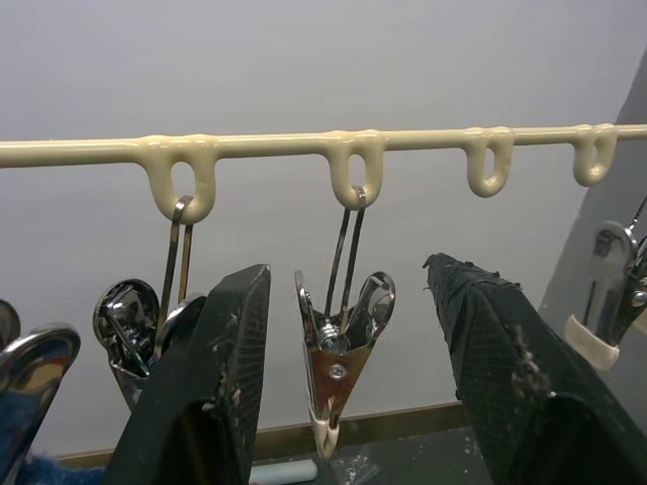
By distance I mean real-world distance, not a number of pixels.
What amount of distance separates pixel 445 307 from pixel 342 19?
59.4cm

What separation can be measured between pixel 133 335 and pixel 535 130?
144 millimetres

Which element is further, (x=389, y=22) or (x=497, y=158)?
(x=389, y=22)

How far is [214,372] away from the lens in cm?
6.2

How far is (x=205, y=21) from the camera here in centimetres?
55.0

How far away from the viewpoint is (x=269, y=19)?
56.4 centimetres

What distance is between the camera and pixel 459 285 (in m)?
0.09

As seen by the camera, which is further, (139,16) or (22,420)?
(139,16)

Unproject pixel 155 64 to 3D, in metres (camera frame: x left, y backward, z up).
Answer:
(0.232, -0.557, 0.239)

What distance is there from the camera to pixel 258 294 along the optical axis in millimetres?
90

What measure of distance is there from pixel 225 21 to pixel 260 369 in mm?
585

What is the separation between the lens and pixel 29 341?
0.11 m

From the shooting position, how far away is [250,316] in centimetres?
7.9

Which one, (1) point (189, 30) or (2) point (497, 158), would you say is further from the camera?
(1) point (189, 30)

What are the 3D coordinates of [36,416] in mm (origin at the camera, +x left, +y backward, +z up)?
(79, -110, -51)

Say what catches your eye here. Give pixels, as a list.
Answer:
- clip (338, 354)

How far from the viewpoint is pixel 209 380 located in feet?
0.20

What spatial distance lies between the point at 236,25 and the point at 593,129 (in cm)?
54.0
